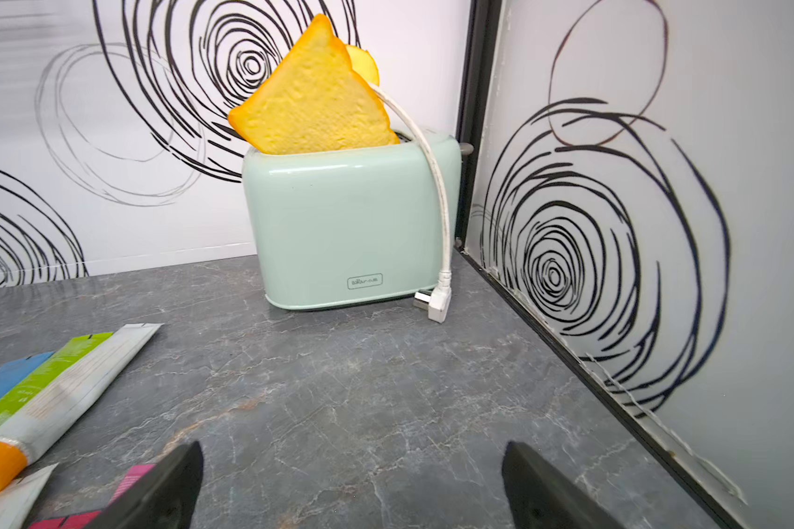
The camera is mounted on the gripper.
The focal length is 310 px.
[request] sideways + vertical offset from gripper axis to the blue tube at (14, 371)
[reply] Left: 13.0 inches; down: 4.8 inches.
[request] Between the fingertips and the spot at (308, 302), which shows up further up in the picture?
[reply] The spot at (308, 302).
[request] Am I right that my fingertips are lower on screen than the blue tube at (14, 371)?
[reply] Yes.
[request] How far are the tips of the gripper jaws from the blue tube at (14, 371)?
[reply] 15.3 inches.
